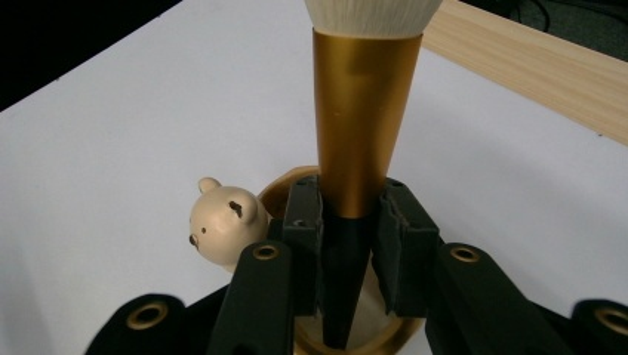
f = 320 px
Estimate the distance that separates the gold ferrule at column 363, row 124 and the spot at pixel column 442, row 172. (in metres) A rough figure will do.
distance from the gold ferrule at column 363, row 124 to the spot at pixel column 442, row 172 is roughly 0.15 meters

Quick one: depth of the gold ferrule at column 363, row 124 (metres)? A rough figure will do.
Relative to the camera, the gold ferrule at column 363, row 124 sits at a depth of 0.07 meters.

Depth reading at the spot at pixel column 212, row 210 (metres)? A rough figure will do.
The distance between the lens and the spot at pixel column 212, row 210 is 0.08 meters.

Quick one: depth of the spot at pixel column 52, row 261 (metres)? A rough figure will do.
The picture puts the spot at pixel column 52, row 261 at a depth of 0.23 meters.

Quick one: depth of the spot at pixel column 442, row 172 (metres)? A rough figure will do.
By my estimate, the spot at pixel column 442, row 172 is 0.21 meters from the camera.

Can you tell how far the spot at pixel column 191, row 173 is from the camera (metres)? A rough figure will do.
The distance between the camera and the spot at pixel column 191, row 173 comes out to 0.24 meters.

